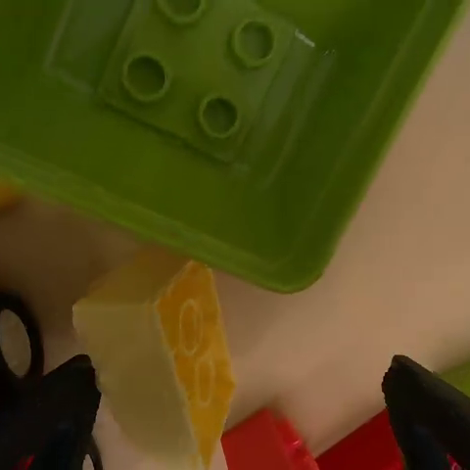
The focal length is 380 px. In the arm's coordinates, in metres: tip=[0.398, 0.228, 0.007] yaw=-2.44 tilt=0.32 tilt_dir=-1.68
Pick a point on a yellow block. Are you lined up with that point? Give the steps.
Yellow block: at (201, 342)
Going straight down, the gripper lands at: (236, 370)
Gap right in the image ≈ -0.010 m
Gap up in the image ≈ 0.012 m
Image right, in the arm's axes = (cos(yaw), sin(yaw)) = (cos(-2.44), sin(-2.44)) = (-0.764, -0.645)
Image up, in the arm's axes = (-sin(yaw), cos(yaw)) = (0.645, -0.764)
Move = gap right × image right + gap up × image up = -0.010 × (-0.764, -0.645) + 0.012 × (0.645, -0.764) = (0.015, -0.003) m
Target = tip + move = (0.398, 0.228) + (0.015, -0.003) = (0.413, 0.225) m
Length of the move = √(0.015² + (-0.003)²) = 0.015 m
Lined up (within 0.02 m)? 0.015 < 0.02, so yes
